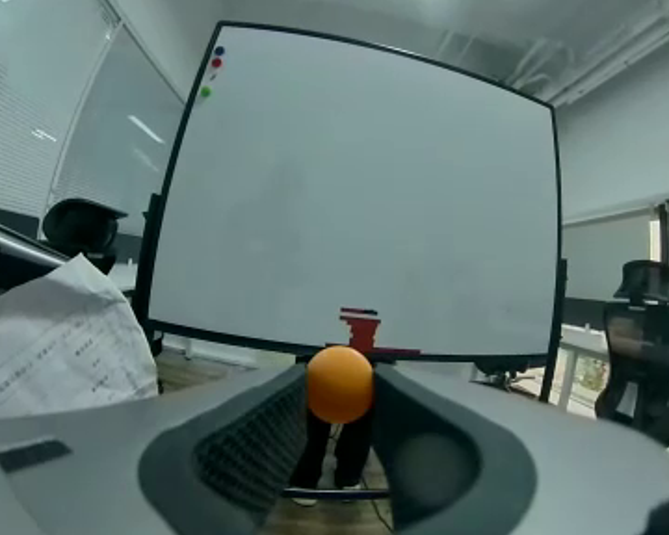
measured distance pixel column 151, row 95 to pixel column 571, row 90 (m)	3.90
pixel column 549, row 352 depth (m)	0.78
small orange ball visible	Yes.
